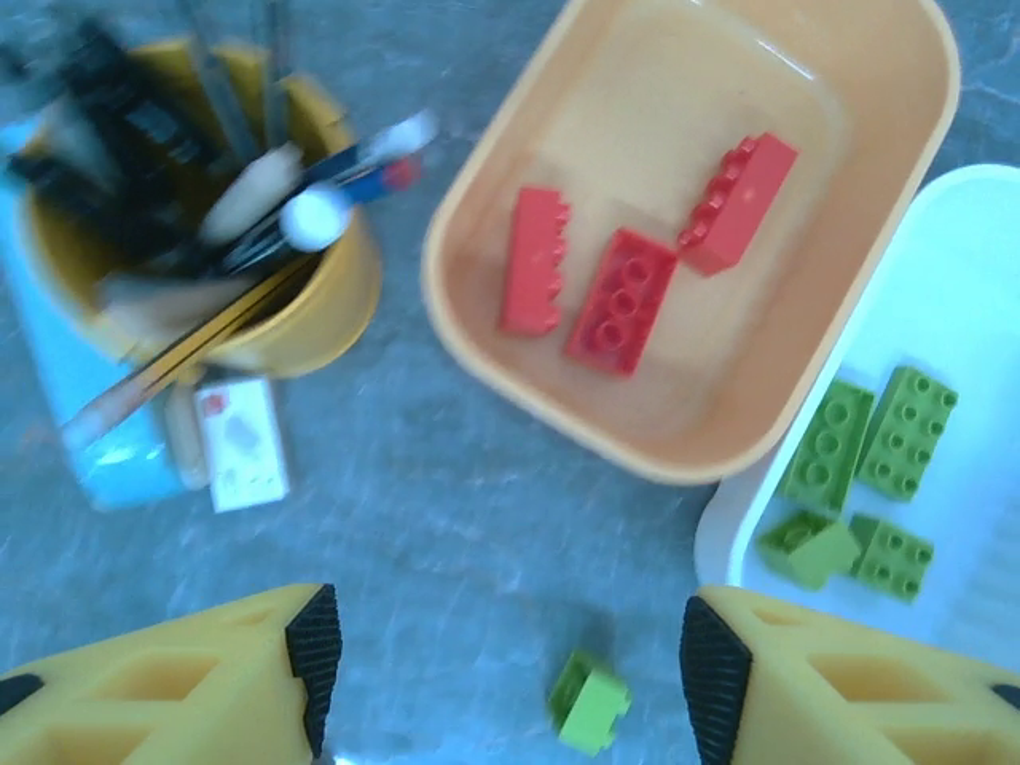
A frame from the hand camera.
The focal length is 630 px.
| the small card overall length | 6 cm. |
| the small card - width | 3 cm. |
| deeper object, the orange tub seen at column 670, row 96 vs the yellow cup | The orange tub. |
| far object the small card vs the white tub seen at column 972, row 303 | The white tub. |
